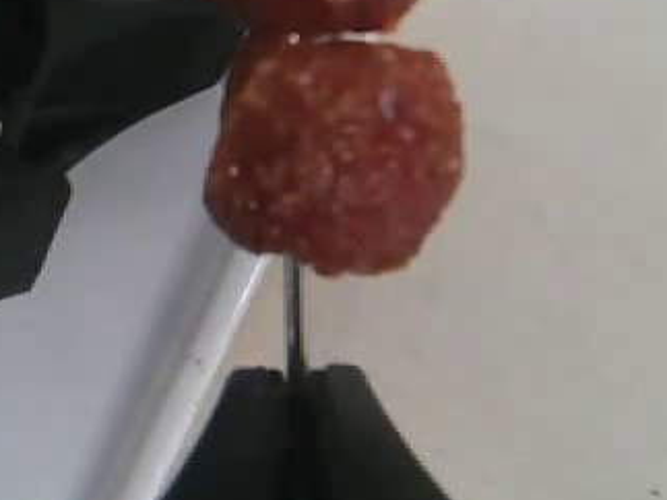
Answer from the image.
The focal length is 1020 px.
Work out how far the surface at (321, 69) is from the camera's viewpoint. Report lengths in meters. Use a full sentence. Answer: The surface at (321, 69) appears at a camera distance of 0.095 m.
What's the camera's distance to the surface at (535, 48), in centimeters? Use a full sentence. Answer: The estimated depth of the surface at (535, 48) from the camera is 18.3 cm.
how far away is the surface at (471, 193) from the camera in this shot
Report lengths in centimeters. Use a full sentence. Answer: The surface at (471, 193) has a depth from the camera of 18.7 cm.
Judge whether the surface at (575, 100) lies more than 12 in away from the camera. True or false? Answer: False
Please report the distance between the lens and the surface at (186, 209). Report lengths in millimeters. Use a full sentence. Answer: From where the picture was taken, the surface at (186, 209) is about 212 mm away.
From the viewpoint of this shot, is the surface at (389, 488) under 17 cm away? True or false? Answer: True
